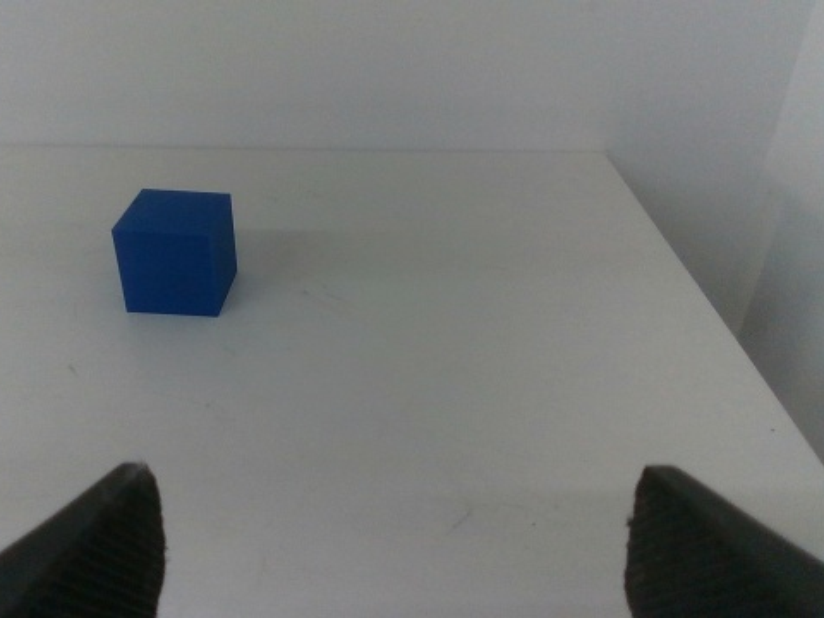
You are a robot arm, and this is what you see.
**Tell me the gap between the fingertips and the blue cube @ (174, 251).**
31.2 cm

